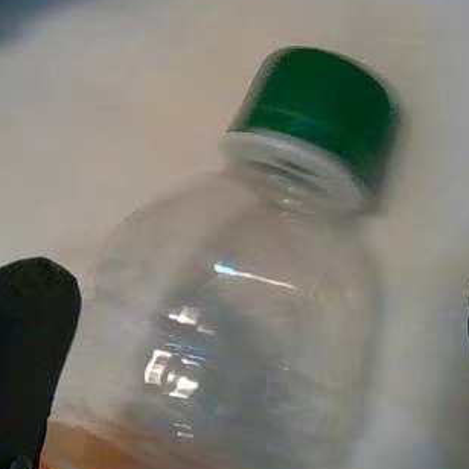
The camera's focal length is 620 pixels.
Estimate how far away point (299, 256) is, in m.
0.129
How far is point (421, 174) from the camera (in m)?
0.126
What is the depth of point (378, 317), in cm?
12.4
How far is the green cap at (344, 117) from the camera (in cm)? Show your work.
True size ≈ 3.2 cm
Edge pixels: (255, 79), (393, 139)
Size in pixels = √((393 − 255)² + (139 − 79)²) = 150 px
Distance from the camera = focal length × true size ÷ size in pixels = 620 × 3.2 ÷ 150 = 13.2 cm
